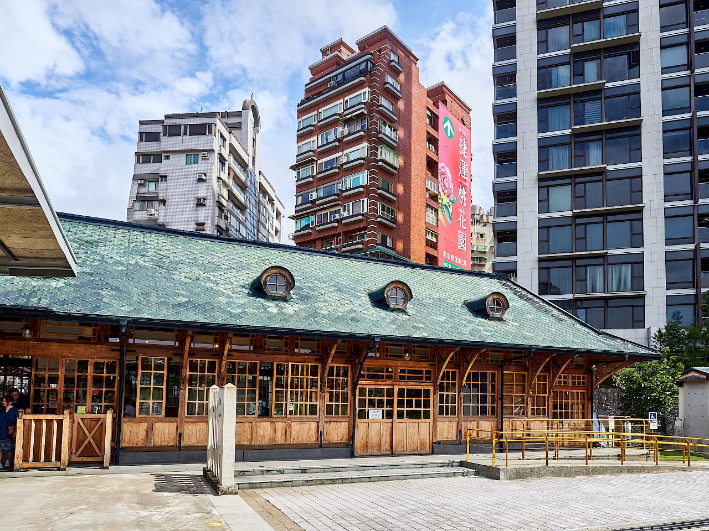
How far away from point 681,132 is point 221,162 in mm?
38656

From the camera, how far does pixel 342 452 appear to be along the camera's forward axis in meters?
16.9

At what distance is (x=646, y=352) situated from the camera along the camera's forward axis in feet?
67.5

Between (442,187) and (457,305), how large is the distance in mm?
34684

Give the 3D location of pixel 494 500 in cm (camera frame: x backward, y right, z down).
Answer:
(-1235, 279, 470)

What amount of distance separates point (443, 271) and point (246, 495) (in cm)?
1387

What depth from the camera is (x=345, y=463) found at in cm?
1550

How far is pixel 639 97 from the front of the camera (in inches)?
1816

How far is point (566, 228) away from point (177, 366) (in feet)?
126

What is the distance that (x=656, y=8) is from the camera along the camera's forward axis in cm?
4600

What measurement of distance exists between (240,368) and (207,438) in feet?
7.87

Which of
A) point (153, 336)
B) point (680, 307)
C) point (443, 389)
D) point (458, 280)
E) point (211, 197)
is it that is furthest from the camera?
point (211, 197)

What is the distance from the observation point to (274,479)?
13320 mm

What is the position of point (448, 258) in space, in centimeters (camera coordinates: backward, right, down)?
(-5150, 786, -62)

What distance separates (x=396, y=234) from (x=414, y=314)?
35346mm

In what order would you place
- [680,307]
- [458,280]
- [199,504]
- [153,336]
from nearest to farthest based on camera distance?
[199,504]
[153,336]
[458,280]
[680,307]

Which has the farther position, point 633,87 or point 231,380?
point 633,87

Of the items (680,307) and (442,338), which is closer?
(442,338)

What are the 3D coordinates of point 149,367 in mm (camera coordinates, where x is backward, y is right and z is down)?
(-14977, -4965, 2472)

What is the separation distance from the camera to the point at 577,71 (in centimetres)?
4878

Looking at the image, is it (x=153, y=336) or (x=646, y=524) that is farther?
(x=153, y=336)

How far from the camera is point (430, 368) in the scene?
1848cm

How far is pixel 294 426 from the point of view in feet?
53.8
